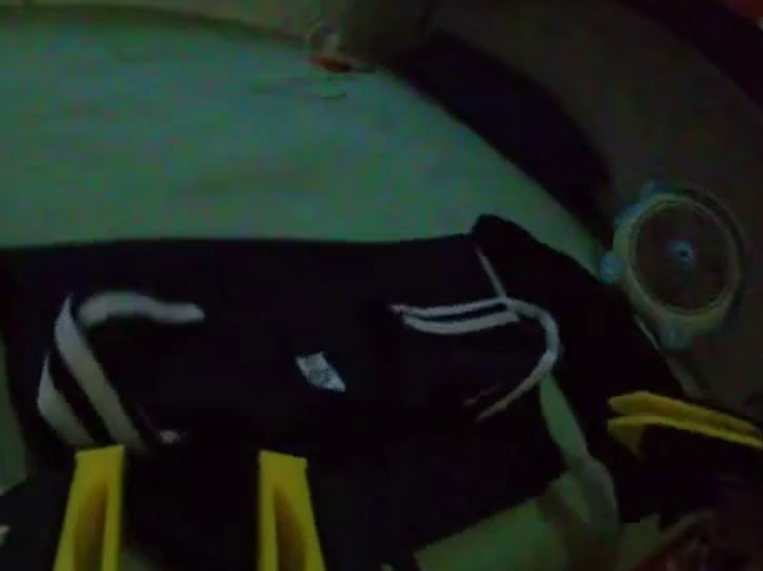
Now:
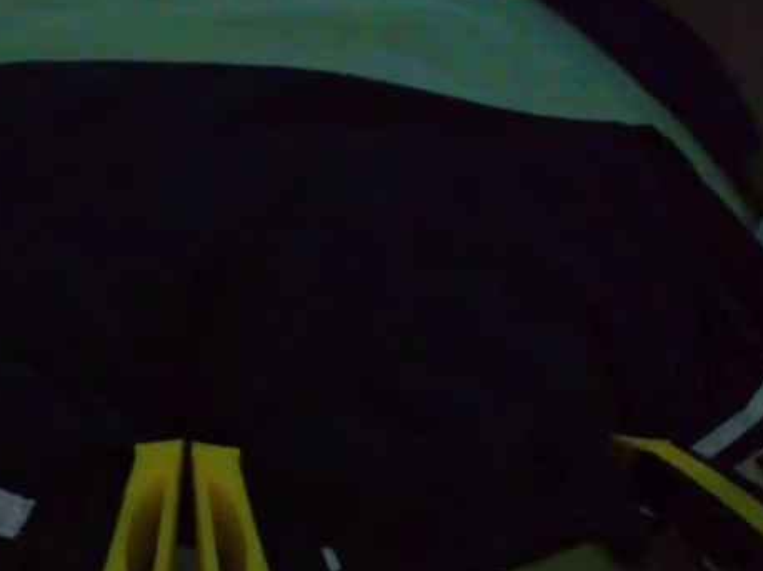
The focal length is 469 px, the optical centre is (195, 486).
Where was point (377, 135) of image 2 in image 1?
[299, 293]
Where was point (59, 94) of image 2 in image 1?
[95, 280]
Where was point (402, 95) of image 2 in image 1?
[311, 251]
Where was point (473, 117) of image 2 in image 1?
[360, 258]
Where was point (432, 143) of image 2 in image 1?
[334, 291]
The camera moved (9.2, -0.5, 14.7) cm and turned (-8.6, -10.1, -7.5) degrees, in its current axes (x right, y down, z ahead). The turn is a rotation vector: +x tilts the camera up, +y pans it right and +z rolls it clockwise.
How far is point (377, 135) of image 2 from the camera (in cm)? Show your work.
Same point in image 1: (299, 293)
Lens distortion: too large to triangulate
Estimated depth ≈ 26.4 cm
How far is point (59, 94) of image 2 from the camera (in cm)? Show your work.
Same point in image 1: (95, 280)
Lens distortion: too large to triangulate
Estimated depth ≈ 22.8 cm
